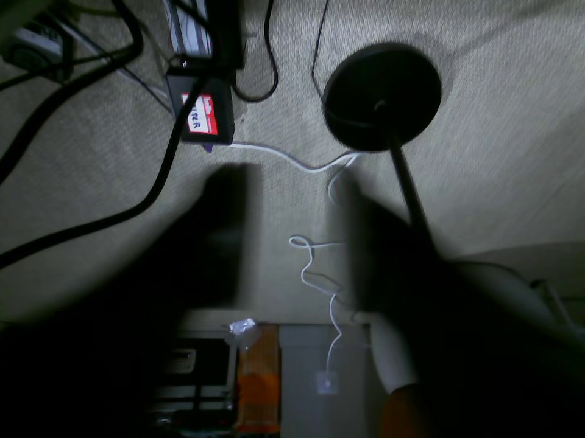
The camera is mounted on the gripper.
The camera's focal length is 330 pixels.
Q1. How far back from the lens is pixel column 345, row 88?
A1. 0.602 m.

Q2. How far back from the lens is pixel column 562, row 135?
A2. 0.724 m.

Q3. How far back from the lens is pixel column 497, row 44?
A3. 0.568 m.

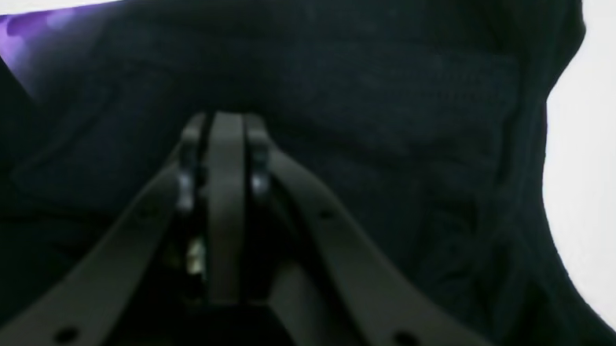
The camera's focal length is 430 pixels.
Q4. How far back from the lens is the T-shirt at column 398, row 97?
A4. 0.180 m.

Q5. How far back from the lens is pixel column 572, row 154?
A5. 0.223 m.

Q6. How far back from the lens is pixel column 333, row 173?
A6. 0.181 m.

